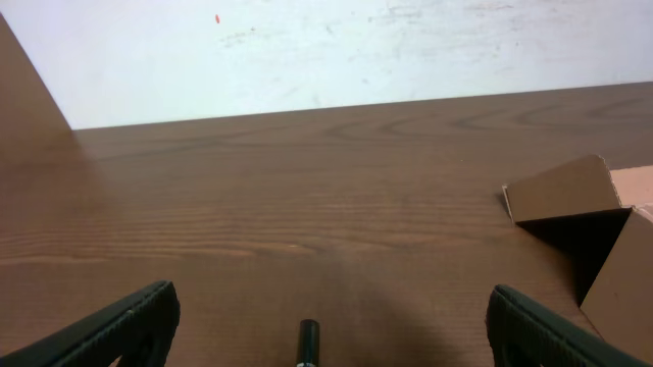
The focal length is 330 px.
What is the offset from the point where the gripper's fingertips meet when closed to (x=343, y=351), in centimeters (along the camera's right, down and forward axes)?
(1.1, 8.8, 14.5)

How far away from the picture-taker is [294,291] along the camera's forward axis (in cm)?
28.8

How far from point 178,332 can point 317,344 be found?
0.384ft

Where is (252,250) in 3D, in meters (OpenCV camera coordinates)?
(-0.078, 0.067, 0.334)

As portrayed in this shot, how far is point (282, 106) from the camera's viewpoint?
597mm

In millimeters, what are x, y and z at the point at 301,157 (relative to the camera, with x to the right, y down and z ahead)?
(-40, -38, 472)

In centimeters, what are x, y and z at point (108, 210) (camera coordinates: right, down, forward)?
(-28.0, 3.3, 41.6)

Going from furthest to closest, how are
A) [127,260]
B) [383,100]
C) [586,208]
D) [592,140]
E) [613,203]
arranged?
1. [383,100]
2. [592,140]
3. [127,260]
4. [586,208]
5. [613,203]

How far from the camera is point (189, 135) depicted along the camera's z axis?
0.57 meters

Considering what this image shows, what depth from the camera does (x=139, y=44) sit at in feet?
1.78

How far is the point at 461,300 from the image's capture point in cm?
26.5

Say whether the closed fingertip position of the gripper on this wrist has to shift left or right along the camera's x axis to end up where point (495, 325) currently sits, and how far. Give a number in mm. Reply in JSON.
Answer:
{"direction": "right", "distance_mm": 46}

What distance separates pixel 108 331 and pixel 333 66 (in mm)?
534

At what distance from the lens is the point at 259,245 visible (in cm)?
33.9

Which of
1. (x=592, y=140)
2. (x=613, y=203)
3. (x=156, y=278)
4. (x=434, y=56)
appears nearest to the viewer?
(x=613, y=203)

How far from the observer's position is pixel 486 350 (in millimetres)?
231

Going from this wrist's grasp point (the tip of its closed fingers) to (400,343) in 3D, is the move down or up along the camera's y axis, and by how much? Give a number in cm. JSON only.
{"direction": "down", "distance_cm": 8.3}

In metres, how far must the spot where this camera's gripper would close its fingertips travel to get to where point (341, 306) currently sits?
0.19

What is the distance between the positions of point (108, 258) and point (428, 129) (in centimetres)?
43.9

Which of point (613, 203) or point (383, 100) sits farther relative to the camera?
point (383, 100)

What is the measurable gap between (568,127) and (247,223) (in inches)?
17.86

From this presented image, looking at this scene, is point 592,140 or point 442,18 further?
point 442,18

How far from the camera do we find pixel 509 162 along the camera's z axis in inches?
16.13

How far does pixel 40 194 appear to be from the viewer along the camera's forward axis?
0.47 meters

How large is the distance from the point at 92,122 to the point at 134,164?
0.735 feet

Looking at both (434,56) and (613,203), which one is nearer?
(613,203)

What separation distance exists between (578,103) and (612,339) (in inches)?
17.01
